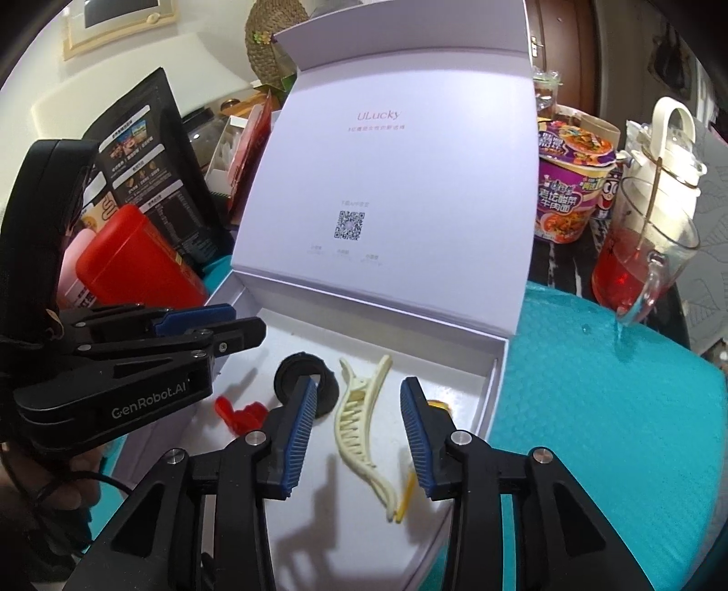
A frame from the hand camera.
Q1. What is the distance between the camera and point <457, 395> in m? Roughly is fine.
A1. Approximately 0.18 m.

Q2. What's the camera's distance to point <568, 346> in m? Roughly is fine.
A2. Approximately 0.17 m.

Q3. If I'm looking through this camera, how far away is point <370, 394> in m? Roughly is fine.
A3. I'd estimate 0.18 m.

Q4. So which is further, point <213, 415> or point <336, 163>?
A4. Looks like point <213, 415>.

